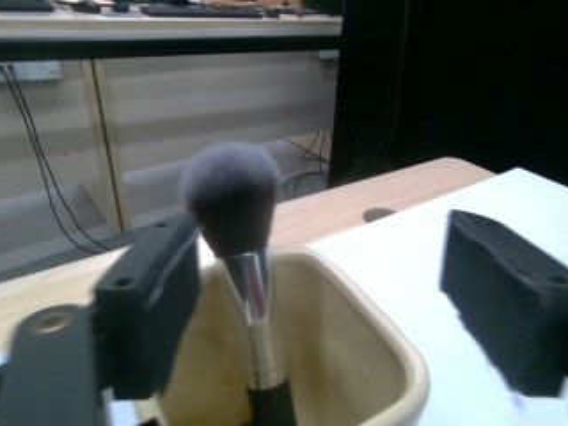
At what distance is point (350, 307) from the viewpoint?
144mm

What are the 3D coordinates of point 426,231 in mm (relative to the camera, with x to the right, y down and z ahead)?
(143, 19, 384)

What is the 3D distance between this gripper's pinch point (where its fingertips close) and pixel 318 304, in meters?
0.058

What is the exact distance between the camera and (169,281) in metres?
0.075

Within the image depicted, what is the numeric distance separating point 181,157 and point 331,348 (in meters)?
1.401

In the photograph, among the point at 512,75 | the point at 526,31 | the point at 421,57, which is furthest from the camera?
the point at 421,57

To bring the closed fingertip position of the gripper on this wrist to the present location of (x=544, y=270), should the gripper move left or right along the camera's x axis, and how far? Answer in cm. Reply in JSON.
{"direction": "right", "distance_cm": 3.8}

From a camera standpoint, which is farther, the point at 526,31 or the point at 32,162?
the point at 32,162

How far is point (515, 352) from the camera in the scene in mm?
73

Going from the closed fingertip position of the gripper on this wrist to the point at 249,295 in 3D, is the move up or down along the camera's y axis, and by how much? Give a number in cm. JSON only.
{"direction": "down", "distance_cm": 2.1}

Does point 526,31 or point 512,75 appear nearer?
point 526,31

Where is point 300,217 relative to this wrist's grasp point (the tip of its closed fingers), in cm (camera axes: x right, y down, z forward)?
(0.9, -0.3, 31.3)

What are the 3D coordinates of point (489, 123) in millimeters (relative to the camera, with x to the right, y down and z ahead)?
(588, -257, 1098)

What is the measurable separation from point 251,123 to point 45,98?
75.7 centimetres

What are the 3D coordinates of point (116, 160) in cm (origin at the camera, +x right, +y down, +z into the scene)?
(-57.5, -18.0, 131.8)

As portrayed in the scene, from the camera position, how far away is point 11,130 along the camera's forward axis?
1063 mm

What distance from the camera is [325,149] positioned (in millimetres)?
2018

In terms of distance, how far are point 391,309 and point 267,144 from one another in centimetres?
150.0

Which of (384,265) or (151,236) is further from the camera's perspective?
(384,265)

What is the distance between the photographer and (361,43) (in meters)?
1.195

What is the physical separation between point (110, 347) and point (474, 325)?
7.6 cm

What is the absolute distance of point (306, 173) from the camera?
6.777ft

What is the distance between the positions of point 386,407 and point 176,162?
4.699 ft

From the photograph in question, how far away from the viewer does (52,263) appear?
4.245ft

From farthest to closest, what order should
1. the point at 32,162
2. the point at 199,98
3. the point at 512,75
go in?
the point at 199,98 > the point at 32,162 > the point at 512,75

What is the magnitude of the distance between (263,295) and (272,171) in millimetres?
43

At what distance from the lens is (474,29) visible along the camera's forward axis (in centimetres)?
106.1
